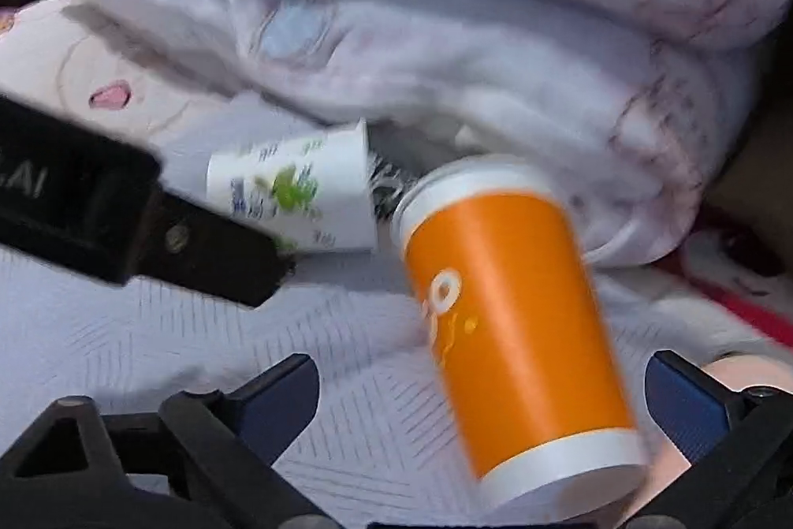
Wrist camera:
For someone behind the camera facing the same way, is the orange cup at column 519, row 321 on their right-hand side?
yes
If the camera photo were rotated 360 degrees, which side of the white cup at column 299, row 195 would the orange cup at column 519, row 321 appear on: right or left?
right
